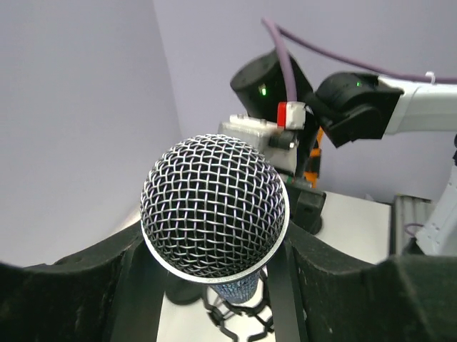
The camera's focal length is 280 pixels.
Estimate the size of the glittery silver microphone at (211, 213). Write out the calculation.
Real size: about 5.1 cm
Endpoints: (179, 275), (248, 144)
Size in the image = sqrt((248 - 179)^2 + (275 - 144)^2) = 148 px
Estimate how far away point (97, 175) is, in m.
0.734
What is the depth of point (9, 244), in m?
0.563
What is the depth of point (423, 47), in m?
0.609
